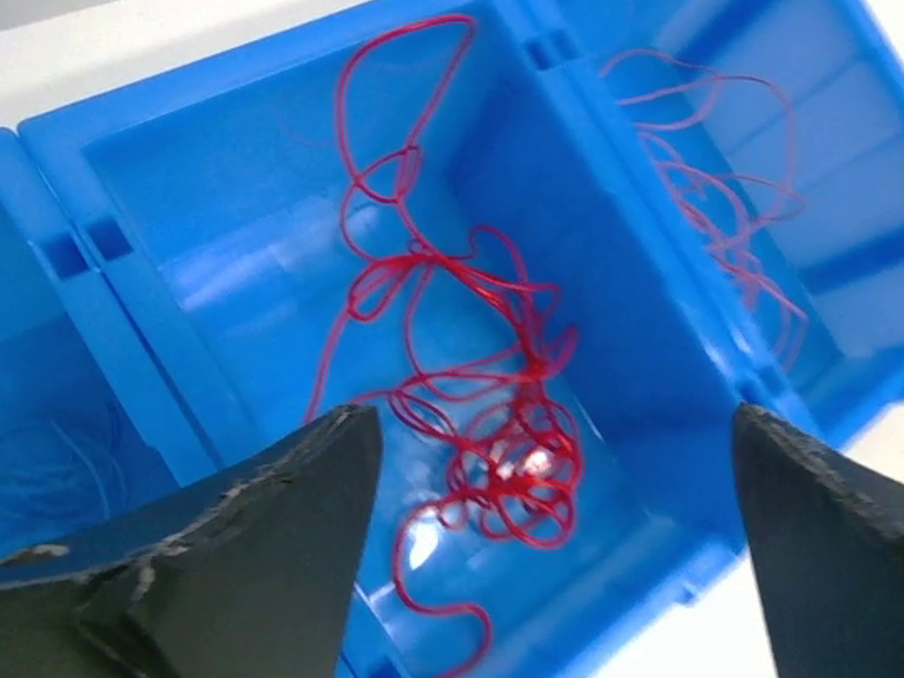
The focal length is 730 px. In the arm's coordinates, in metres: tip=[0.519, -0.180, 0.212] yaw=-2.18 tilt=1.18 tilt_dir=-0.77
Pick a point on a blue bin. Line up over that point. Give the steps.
Blue bin: pixel (17, 433)
Where the gripper would land: (410, 480)
Gap right in the picture ≈ -0.142 m
Gap up in the picture ≈ 0.012 m
Picture right, in the arm's axes = (cos(yaw), sin(yaw)) = (cos(-2.18), sin(-2.18)) = (-0.572, -0.820)
Picture up, in the arm's axes = (-sin(yaw), cos(yaw)) = (0.820, -0.572)
Move = gap right × picture right + gap up × picture up = -0.142 × (-0.572, -0.820) + 0.012 × (0.820, -0.572) = (0.091, 0.110) m
Goal = tip + move = (0.519, -0.180) + (0.091, 0.110) = (0.610, -0.070) m
Length of the move = √(0.091² + 0.110²) = 0.143 m
Lined up before moving (within 0.02 m)? 0.143 ≥ 0.02, so no
